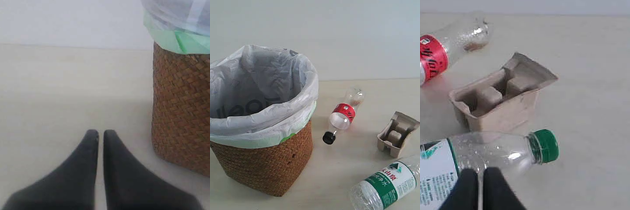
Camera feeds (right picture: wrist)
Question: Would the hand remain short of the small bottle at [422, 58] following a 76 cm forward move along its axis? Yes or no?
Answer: no

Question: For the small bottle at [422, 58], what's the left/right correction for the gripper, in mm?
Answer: 78 to the left

